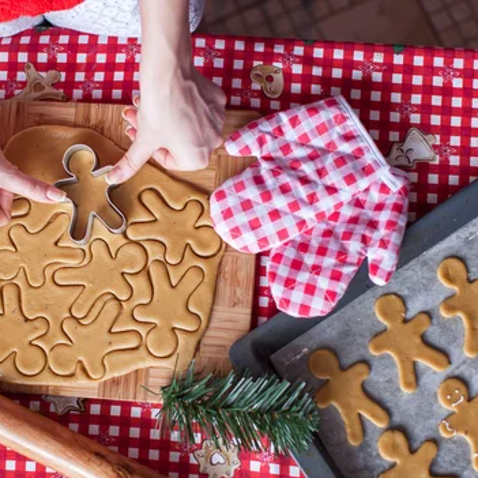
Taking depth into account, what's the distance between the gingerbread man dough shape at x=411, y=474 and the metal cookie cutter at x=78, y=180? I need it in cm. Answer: ~42cm
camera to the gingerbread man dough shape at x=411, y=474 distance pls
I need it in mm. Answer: Depth: 1105mm.
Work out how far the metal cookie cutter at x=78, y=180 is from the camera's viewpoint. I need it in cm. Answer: That's 114cm.
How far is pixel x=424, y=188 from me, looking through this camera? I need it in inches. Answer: It's roughly 45in from the lens.
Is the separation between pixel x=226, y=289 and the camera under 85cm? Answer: No
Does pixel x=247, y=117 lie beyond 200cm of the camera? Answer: No
